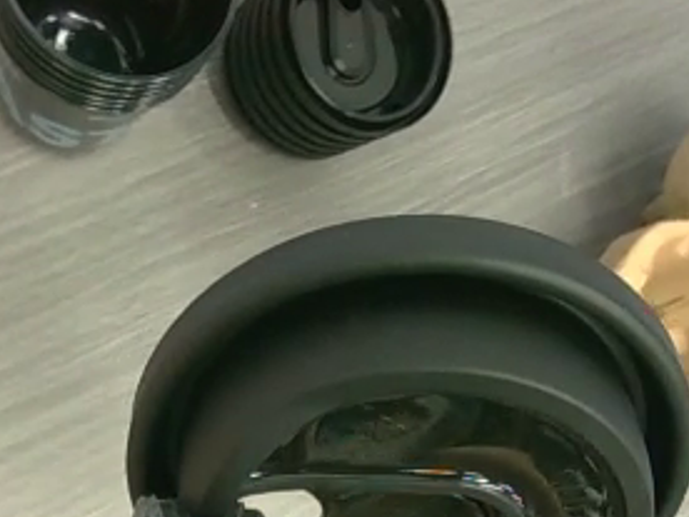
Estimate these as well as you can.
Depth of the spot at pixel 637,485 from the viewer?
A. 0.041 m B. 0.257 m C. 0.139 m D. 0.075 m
C
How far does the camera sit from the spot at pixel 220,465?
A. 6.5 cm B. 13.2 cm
B
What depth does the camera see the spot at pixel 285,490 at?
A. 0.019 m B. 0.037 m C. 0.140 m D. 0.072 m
C
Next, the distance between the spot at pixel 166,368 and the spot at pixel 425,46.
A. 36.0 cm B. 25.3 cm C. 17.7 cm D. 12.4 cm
A
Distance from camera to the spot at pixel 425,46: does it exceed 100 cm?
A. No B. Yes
A
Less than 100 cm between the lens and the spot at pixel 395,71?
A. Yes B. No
A
